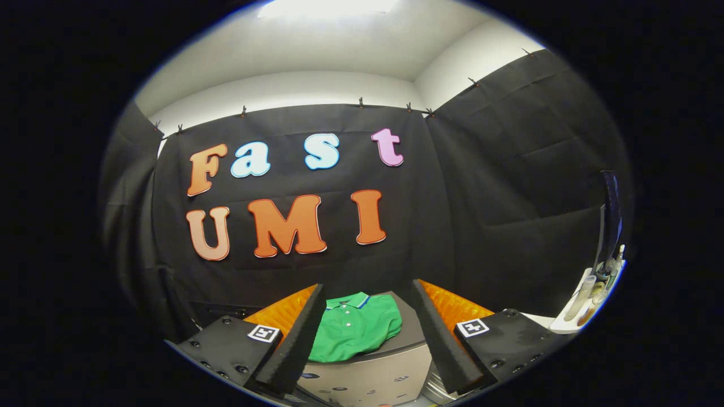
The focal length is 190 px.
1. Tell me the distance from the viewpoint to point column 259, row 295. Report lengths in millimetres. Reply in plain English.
From the lens, point column 259, row 295 is about 794 millimetres away.
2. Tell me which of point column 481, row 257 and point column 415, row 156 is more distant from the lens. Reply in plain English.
As for point column 481, row 257 and point column 415, row 156, the farther away is point column 415, row 156.
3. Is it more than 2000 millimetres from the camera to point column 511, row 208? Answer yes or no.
No.
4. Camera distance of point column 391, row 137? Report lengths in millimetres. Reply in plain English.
The camera's distance to point column 391, row 137 comes out to 1169 millimetres.
